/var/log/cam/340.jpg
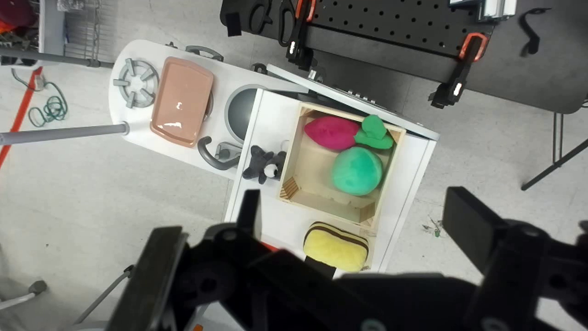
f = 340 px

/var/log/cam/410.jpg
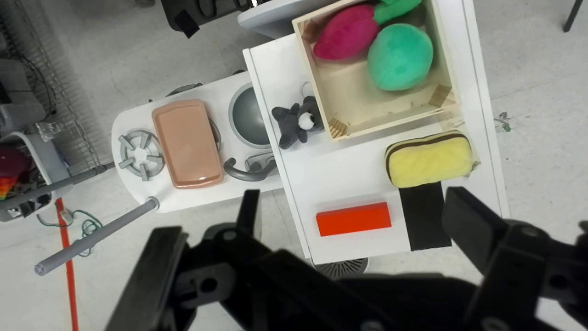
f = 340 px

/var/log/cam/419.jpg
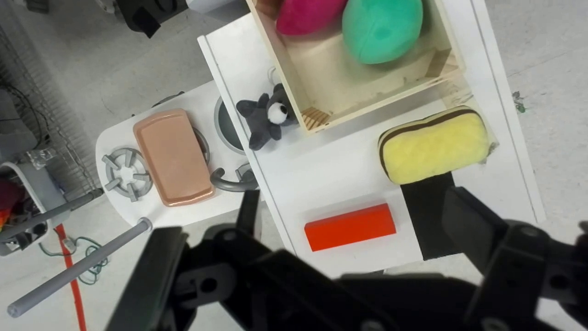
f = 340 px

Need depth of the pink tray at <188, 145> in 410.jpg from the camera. Depth: 87.4 centimeters.
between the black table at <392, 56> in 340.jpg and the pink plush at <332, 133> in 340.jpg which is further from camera My answer is the black table.
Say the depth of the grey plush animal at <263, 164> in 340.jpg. 48.4 centimeters.
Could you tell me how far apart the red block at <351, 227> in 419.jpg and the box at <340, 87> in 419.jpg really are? Estimated: 14.4 centimeters.
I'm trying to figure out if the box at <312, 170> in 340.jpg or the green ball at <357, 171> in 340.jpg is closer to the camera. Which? The closer one is the green ball.
